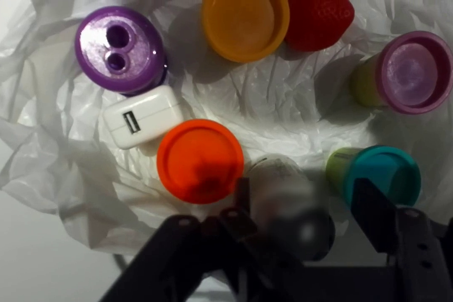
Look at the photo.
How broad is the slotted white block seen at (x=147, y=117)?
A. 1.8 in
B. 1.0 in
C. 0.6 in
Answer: B.
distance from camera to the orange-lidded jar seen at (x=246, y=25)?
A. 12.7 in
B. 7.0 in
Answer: B.
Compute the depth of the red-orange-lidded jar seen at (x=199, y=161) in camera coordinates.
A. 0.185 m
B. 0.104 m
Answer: A.
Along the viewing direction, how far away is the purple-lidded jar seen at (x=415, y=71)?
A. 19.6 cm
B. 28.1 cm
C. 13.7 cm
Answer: A.
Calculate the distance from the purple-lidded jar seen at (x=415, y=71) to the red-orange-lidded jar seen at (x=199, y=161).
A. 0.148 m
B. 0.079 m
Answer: A.
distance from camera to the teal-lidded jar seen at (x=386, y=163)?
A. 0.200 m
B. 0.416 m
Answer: A.
